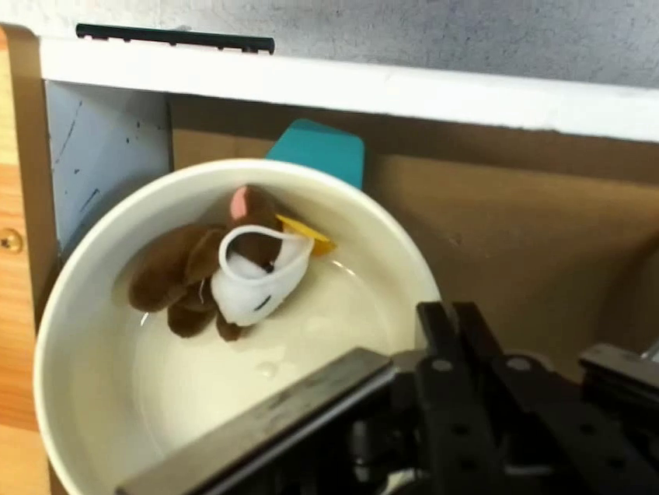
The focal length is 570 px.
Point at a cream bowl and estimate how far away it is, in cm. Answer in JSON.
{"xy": [207, 398], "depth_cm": 22.4}
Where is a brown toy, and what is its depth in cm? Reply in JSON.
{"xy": [262, 284], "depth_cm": 19.4}
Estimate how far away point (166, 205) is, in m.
0.184
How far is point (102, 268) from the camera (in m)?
0.186
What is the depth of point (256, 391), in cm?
22.8
